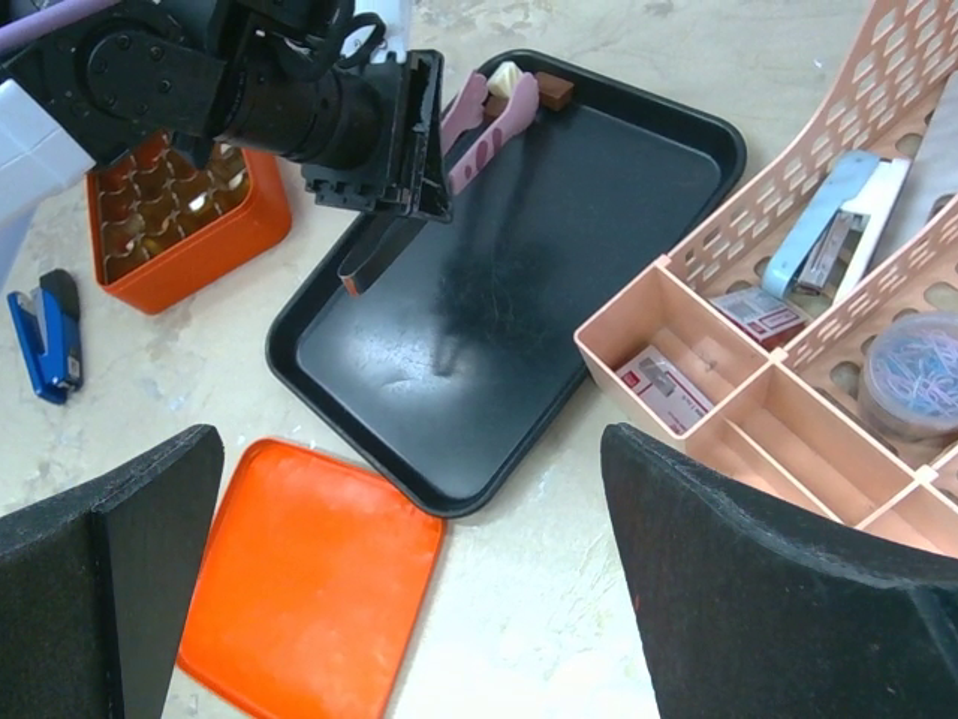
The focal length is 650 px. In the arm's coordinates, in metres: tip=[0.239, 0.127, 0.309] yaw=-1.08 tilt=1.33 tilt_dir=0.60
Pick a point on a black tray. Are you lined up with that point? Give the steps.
Black tray: at (433, 363)
Going straight down, the gripper lands at: (605, 571)
Gap right in the image ≈ -0.112 m
Gap up in the image ≈ 0.158 m
Image right, in the arm's axes = (cos(yaw), sin(yaw)) = (cos(-1.08), sin(-1.08)) = (0.471, -0.882)
Image up, in the arm's axes = (-sin(yaw), cos(yaw)) = (0.882, 0.471)
Move = gap right × image right + gap up × image up = -0.112 × (0.471, -0.882) + 0.158 × (0.882, 0.471) = (0.087, 0.173) m
Target = tip + move = (0.239, 0.127) + (0.087, 0.173) = (0.326, 0.300) m
Distance to move = √(0.087² + 0.173²) = 0.194 m
Lined up (within 0.02 m)? 0.194 ≥ 0.02, so no
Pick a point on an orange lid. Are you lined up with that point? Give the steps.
Orange lid: at (322, 547)
Going straight down, the gripper lands at: (605, 571)
Gap right in the image ≈ -0.202 m
Gap up in the image ≈ 0.025 m
Image right, in the arm's axes = (cos(yaw), sin(yaw)) = (cos(-1.08), sin(-1.08)) = (0.471, -0.882)
Image up, in the arm's axes = (-sin(yaw), cos(yaw)) = (0.882, 0.471)
Move = gap right × image right + gap up × image up = -0.202 × (0.471, -0.882) + 0.025 × (0.882, 0.471) = (-0.073, 0.190) m
Target = tip + move = (0.239, 0.127) + (-0.073, 0.190) = (0.166, 0.317) m
Distance to move = √((-0.073)² + 0.190²) = 0.204 m
Lined up (within 0.02 m)? 0.204 ≥ 0.02, so no
